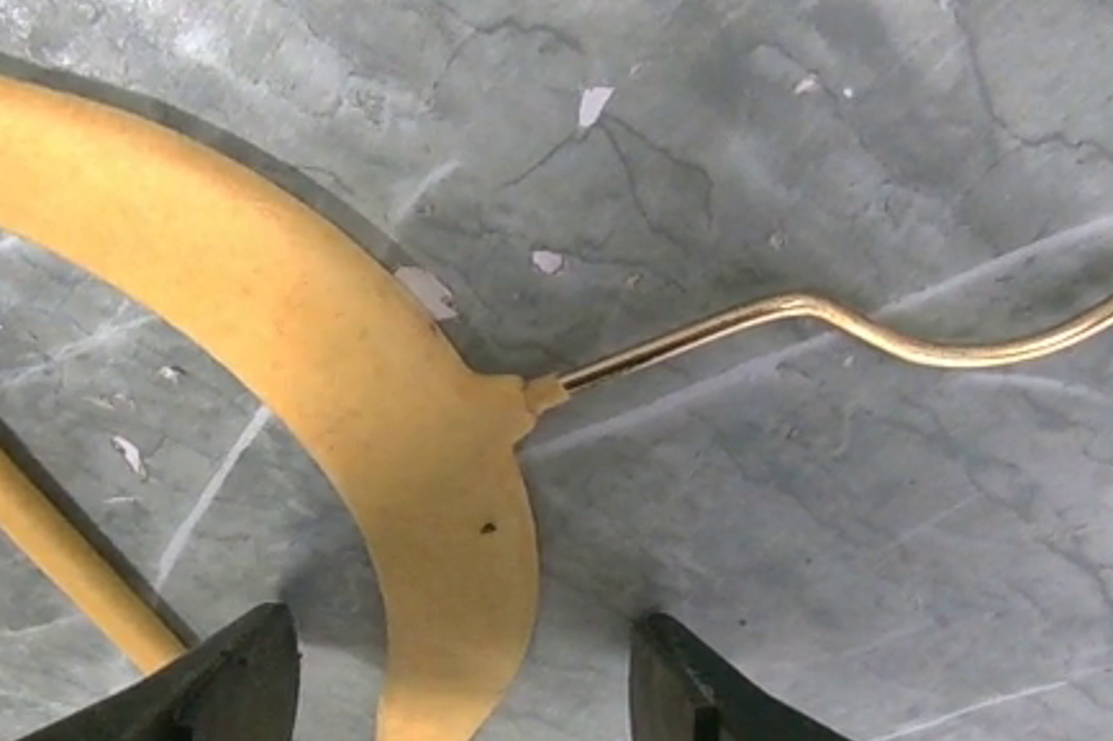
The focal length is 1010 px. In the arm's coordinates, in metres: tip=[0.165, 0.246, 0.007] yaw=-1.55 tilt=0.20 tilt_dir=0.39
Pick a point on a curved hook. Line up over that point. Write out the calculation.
Curved hook: at (901, 344)
Spot straight below the gripper: (480, 616)
Error right in the picture ~ 0.049 m
Error up in the picture ~ 0.049 m
Picture right, in the arm's axes = (cos(yaw), sin(yaw)) = (cos(-1.55), sin(-1.55)) = (0.021, -1.000)
Picture up, in the arm's axes = (-sin(yaw), cos(yaw)) = (1.000, 0.021)
Move = error right * picture right + error up * picture up = 0.049 * (0.021, -1.000) + 0.049 * (1.000, 0.021) = (0.050, -0.048) m
Target = tip + move = (0.165, 0.246) + (0.050, -0.048) = (0.215, 0.198) m
Distance to move = sqrt(0.050**2 + (-0.048)**2) = 0.069 m
Lined up already (within 0.02 m)? 0.069 >= 0.02, so no
